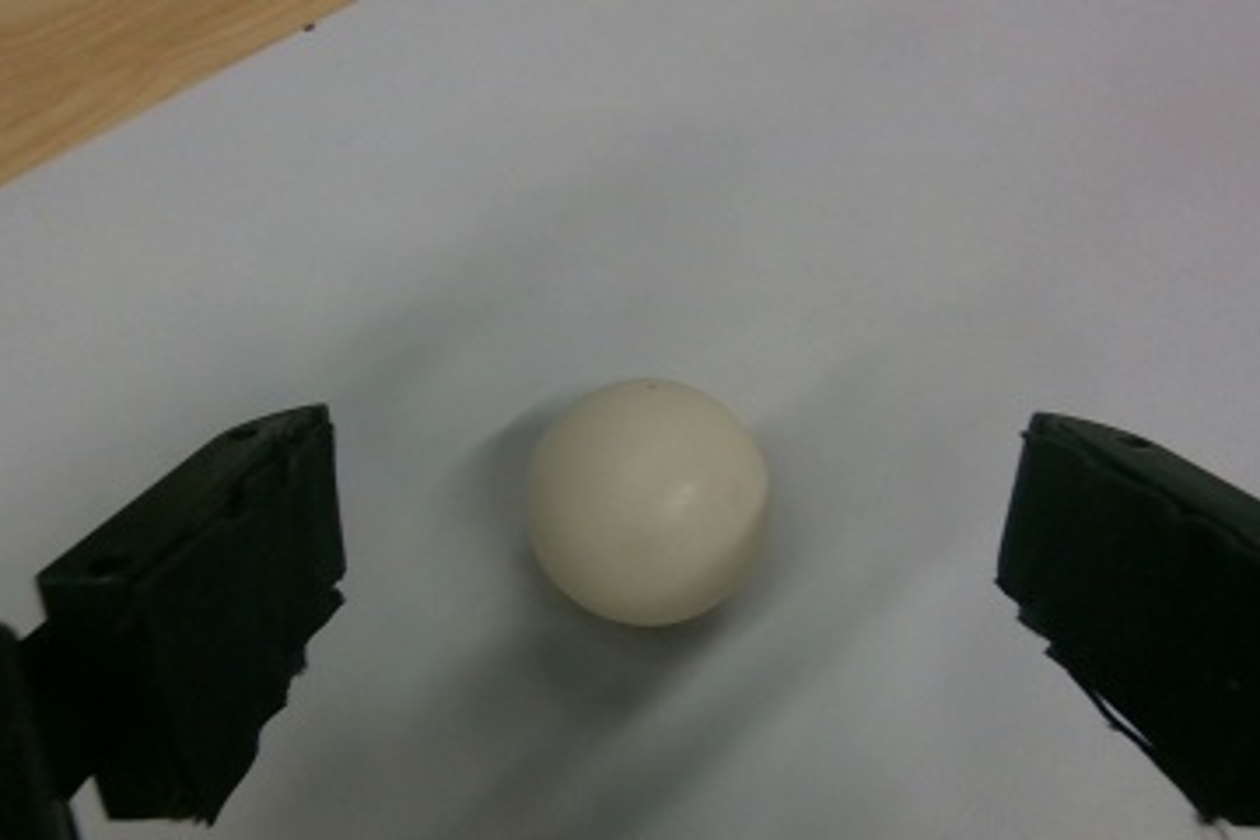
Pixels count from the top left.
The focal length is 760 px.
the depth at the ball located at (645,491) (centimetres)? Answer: 10.9 centimetres
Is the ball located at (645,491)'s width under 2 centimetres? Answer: no
